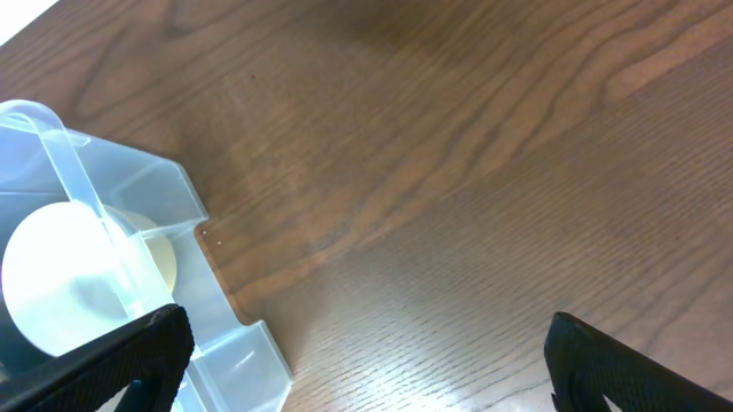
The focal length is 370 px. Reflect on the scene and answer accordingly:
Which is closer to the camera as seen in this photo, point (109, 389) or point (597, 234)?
point (109, 389)

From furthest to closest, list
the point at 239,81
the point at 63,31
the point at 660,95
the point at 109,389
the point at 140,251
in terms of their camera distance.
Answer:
the point at 63,31 > the point at 239,81 > the point at 660,95 > the point at 140,251 > the point at 109,389

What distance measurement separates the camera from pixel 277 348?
32.9cm

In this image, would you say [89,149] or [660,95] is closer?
[89,149]

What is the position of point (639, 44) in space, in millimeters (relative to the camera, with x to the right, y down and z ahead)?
(208, -121, 276)

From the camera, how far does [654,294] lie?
27.9 centimetres

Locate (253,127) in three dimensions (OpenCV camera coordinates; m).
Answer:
(-0.097, -0.068, 0.328)

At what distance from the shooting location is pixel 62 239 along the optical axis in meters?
0.28

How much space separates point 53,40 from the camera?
360mm

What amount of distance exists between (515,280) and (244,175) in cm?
24.6

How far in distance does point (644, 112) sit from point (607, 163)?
0.04 m

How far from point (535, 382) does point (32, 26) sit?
0.56 meters

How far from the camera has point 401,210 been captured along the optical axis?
309mm

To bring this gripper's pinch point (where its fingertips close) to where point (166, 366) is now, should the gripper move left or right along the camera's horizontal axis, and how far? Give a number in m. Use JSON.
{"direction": "left", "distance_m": 0.046}

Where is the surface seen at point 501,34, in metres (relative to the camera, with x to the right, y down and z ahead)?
(0.109, -0.134, 0.293)

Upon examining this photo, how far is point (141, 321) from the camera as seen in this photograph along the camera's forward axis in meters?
0.08

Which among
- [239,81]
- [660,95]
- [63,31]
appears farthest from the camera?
[63,31]

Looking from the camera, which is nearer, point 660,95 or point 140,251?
point 140,251

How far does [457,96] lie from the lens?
0.30 m

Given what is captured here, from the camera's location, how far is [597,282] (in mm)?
285

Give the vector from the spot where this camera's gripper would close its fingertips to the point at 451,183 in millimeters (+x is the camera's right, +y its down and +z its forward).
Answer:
(72, -52, 207)

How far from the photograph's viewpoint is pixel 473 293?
0.986ft

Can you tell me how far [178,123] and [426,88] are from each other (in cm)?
22.6

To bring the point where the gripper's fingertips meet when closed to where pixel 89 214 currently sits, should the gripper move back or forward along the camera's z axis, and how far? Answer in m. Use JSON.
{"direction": "forward", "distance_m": 0.117}

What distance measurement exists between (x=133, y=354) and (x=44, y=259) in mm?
286

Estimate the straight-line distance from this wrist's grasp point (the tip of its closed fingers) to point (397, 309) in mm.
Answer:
224

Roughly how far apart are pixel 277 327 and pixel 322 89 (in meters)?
0.21
